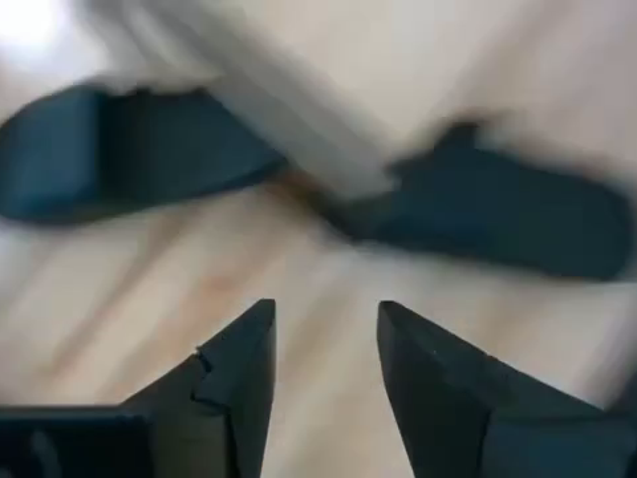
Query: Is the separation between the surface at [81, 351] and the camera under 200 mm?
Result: No.
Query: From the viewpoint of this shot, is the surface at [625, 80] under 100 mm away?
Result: No.
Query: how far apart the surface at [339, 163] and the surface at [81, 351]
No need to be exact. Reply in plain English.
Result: It's about 233 mm.
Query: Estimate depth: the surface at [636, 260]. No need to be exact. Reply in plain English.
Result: Roughly 300 mm.
